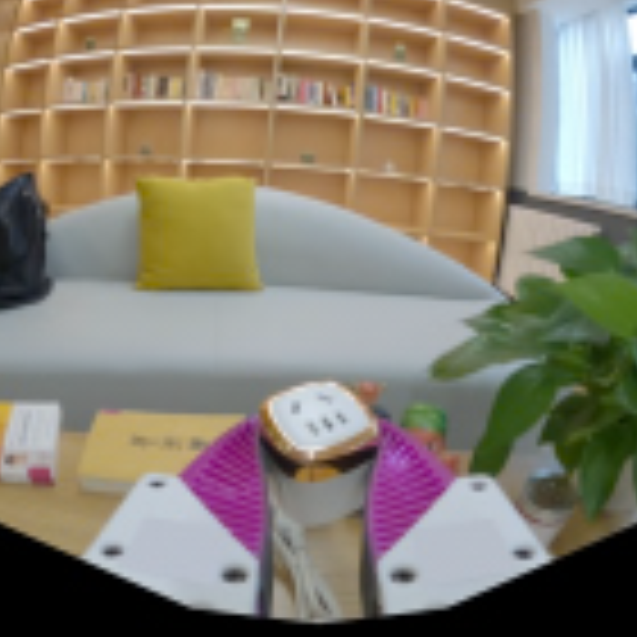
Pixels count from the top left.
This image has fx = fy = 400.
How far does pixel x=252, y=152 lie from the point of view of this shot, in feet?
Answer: Looking through the camera, pixel x=252, y=152 is about 8.1 feet away.
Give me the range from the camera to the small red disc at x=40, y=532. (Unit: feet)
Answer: There isn't a small red disc in this view.
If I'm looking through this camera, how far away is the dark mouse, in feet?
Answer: I don't see the dark mouse anywhere in the frame.
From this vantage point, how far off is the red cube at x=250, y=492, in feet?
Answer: This photo doesn't show any red cube.
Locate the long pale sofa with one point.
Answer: x=197, y=334
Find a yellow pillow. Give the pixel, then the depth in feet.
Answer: x=197, y=234, 3.8 feet
